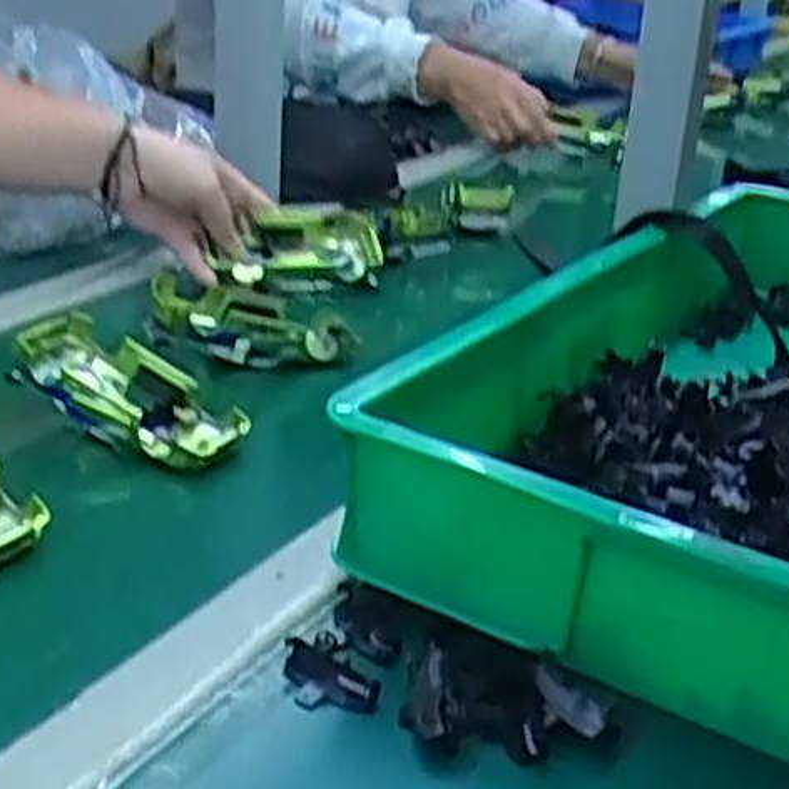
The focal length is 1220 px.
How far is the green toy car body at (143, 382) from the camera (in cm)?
65.6
